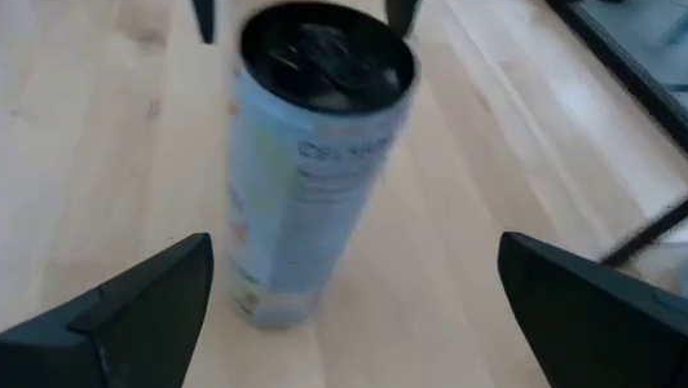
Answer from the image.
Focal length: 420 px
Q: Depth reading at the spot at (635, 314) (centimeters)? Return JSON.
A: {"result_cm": 7.0}
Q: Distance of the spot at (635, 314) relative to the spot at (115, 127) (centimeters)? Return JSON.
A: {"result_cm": 30.1}
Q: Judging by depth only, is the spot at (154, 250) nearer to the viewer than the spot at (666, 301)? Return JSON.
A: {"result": false}
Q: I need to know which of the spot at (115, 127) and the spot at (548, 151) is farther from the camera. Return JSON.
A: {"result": "spot at (548, 151)"}
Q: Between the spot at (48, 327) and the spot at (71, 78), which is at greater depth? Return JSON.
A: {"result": "spot at (71, 78)"}
